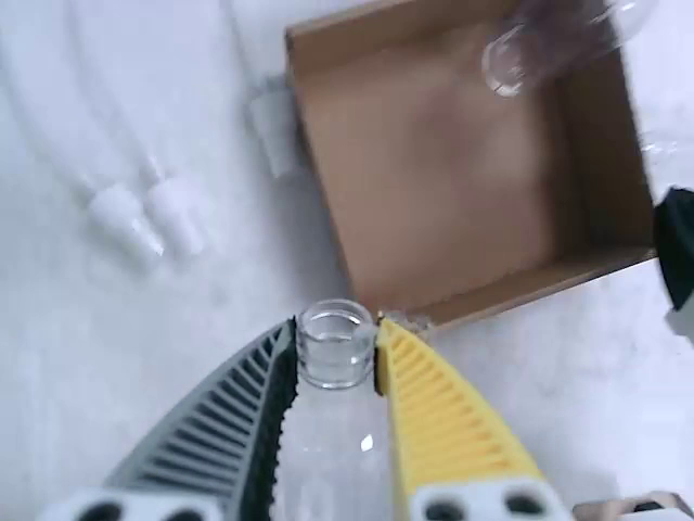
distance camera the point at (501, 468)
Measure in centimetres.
Approx. 8.3 cm
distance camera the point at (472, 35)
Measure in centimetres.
Approx. 27.3 cm
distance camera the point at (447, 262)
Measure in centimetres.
Approx. 28.1 cm
